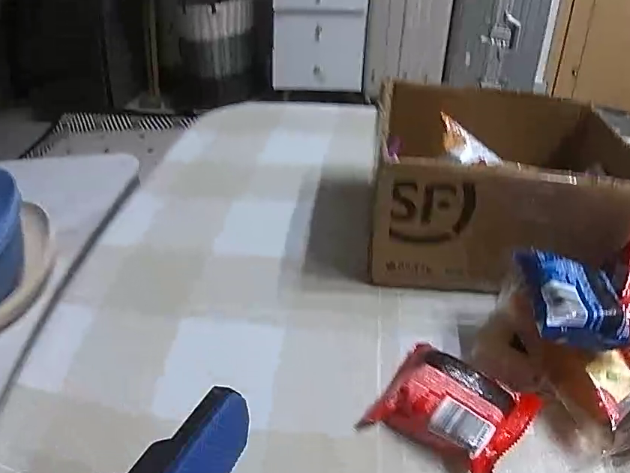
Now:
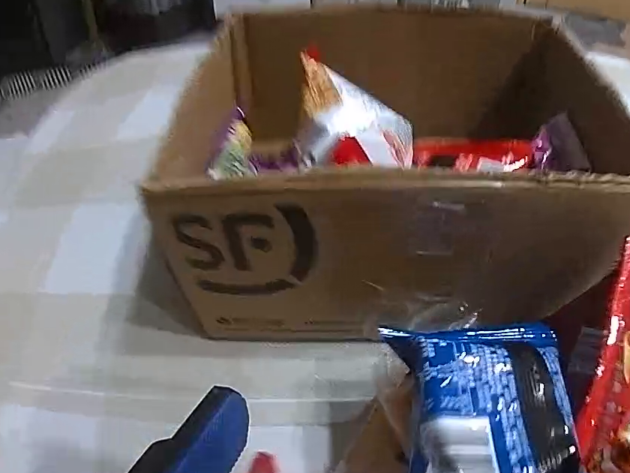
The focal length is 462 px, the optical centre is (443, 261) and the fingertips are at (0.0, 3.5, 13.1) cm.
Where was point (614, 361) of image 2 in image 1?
out of view
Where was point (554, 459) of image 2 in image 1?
[611, 311]
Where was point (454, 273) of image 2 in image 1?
[544, 235]
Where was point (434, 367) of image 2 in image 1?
[545, 263]
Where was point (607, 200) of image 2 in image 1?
[628, 195]
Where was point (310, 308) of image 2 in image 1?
[452, 258]
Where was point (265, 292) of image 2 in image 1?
[431, 242]
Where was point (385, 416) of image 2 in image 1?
[505, 313]
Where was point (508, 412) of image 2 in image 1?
[584, 286]
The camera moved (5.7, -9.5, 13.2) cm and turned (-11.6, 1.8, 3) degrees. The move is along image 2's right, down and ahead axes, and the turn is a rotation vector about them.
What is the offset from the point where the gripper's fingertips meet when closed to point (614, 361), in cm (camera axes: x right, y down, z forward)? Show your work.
Match in image 1: out of view, so can't triangulate
Depth by eye ≈ 16.2 cm
Right of the camera ≈ 6.4 cm
Down from the camera ≈ 3.7 cm
Offset = (right, down, depth) - fingertips = (6.4, 3.7, 16.2) - (0.0, 3.5, 13.1) = (6.4, 0.2, 3.1) cm
Between the fingers? no
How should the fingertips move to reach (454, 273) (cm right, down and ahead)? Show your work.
Match in image 1: (544, 235)
Lens distortion: small
Corrected for the turn = (544, 235) rotated by (11.6, -1.8, -3) degrees = (528, 134)
Disparity in y = 134 - 273 = -139 px
Pixels from centre = 134 - 261 = -127 px
Depth = (focal length * move down - pixels from centre * move ahead) / disparity = (462 * (-9.5) - (-127) * 13.2) / (-139) = (-4389 - (-1676.4)) / (-139) = -2712.6 / (-139) = 19.5 cm
Right of the camera = (x - centre x) * depth / focal length = (454 - 443) * 19.5 / 462 = 0.5 cm
Down from the camera = (y - centre y) * depth / focal length = (273 - 261) * 19.5 / 462 = 0.5 cm
Offset = (right, down, depth) - fingertips = (0.5, 0.5, 19.5) - (0.0, 3.5, 13.1) = (0.5, -3.0, 6.4) cm
Between the fingers? no
